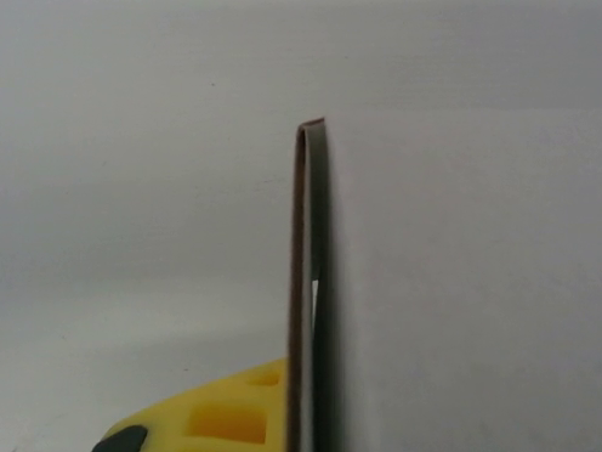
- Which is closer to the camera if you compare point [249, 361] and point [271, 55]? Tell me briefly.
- Point [249, 361], by the look of it.
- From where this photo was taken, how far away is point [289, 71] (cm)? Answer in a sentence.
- That's 23.6 cm.
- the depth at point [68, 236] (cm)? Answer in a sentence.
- I'd say 21.9 cm.
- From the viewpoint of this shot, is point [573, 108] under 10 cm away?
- no
